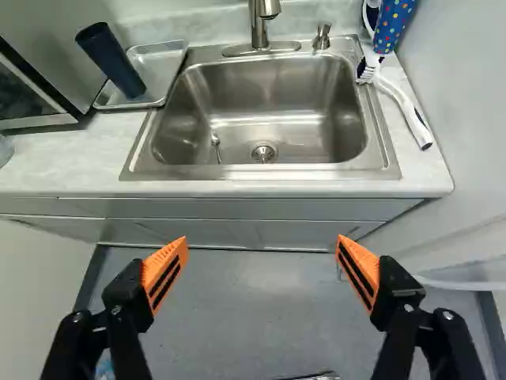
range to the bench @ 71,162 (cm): 50.0
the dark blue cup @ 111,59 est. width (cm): 7.8
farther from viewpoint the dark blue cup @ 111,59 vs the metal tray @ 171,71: metal tray
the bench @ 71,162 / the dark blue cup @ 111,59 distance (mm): 290
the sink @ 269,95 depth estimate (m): 0.706
